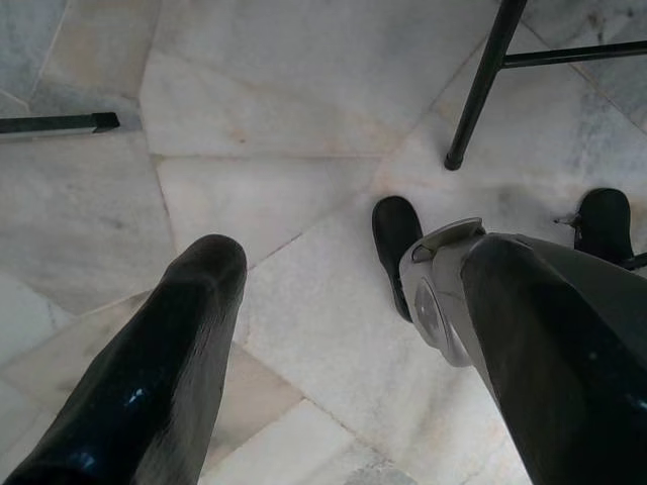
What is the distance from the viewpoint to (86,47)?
0.583m

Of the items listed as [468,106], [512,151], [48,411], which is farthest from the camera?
[48,411]

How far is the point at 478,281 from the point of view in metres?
0.096

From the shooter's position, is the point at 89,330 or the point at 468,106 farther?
the point at 89,330

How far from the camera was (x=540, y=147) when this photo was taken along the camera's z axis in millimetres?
584

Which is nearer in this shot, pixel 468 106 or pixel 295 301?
pixel 468 106

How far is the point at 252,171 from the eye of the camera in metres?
0.600

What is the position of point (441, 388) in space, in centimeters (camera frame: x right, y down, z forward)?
(17.5, 22.1, 62.8)

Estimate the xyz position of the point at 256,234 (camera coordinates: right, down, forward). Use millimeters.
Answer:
(-106, -15, 611)

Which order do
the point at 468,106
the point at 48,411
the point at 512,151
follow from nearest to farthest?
the point at 468,106 → the point at 512,151 → the point at 48,411

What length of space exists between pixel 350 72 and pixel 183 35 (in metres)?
0.244

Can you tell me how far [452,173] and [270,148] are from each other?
26.7cm

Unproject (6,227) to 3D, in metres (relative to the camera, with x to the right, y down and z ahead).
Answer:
(-0.493, -0.026, 0.618)

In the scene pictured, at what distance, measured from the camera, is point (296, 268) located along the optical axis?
0.615 m

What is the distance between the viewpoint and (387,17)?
568mm

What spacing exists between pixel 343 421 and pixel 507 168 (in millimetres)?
458

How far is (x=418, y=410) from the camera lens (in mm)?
635

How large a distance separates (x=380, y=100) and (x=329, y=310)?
1.039ft

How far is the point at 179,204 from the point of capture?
0.609 metres

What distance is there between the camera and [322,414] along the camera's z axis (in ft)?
2.105

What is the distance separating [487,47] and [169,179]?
453 millimetres

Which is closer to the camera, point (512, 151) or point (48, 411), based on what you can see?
point (512, 151)
